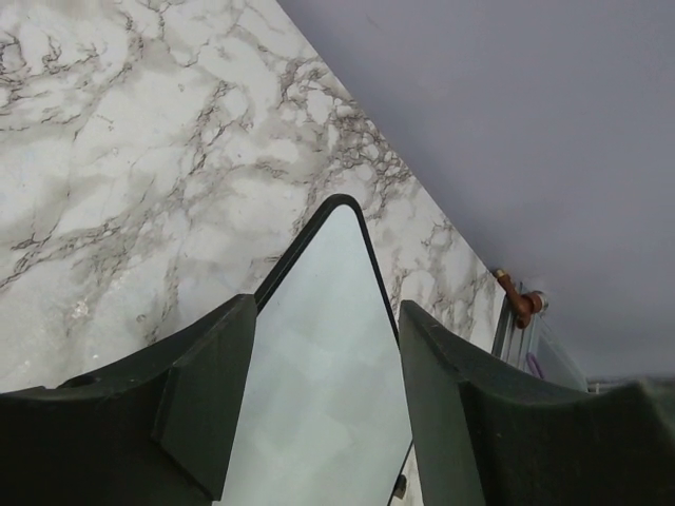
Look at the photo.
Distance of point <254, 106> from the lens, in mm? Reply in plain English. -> In camera coordinates, point <254, 106> has a depth of 461 mm.
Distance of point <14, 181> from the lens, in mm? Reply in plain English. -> In camera coordinates, point <14, 181> has a depth of 293 mm.
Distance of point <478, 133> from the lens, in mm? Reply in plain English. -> In camera coordinates, point <478, 133> has a depth of 577 mm.
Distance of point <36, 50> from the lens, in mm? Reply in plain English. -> In camera coordinates, point <36, 50> has a depth of 328 mm.
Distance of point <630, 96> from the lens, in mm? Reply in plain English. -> In camera coordinates, point <630, 96> has a depth of 474 mm.
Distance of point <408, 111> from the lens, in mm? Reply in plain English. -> In camera coordinates, point <408, 111> has a depth of 596 mm.
